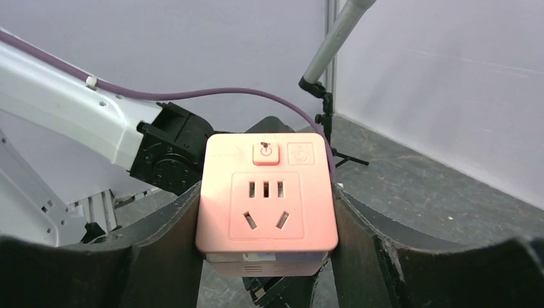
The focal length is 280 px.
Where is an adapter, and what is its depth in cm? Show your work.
Pixel: (267, 233)
Endpoints: (200, 205), (332, 204)
Span in the image = √((332 - 200)² + (205 - 204)²) = 132 px
Physical span ≈ 5.7 cm
Depth = focal length × physical span / span in the image = 280 × 5.7 / 132 = 12.1 cm
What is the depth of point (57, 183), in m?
0.635
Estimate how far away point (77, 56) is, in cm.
54.8
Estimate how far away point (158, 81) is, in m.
0.651
